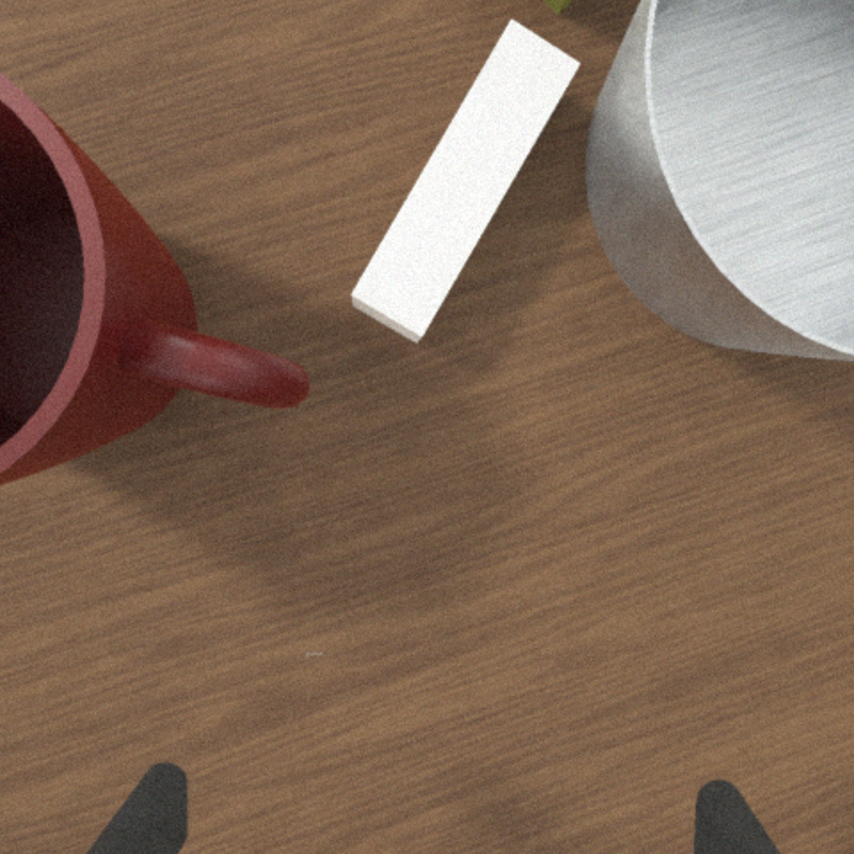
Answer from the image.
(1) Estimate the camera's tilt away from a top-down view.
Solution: 5°.
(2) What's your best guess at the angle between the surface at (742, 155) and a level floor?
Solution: 0°.
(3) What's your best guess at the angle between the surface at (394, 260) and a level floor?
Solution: 0°.
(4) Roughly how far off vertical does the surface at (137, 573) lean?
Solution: 90°.
